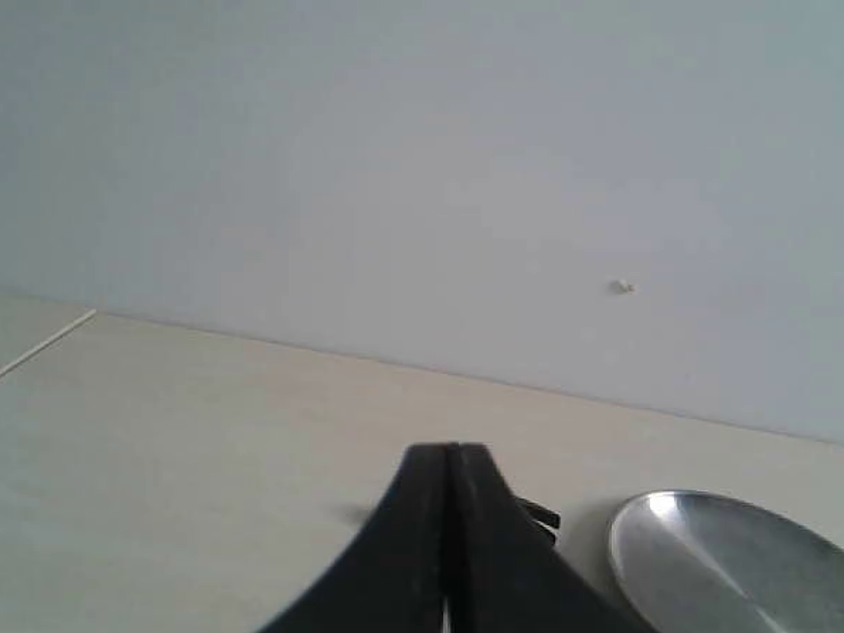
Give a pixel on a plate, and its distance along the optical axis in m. (752, 586), 0.479 m
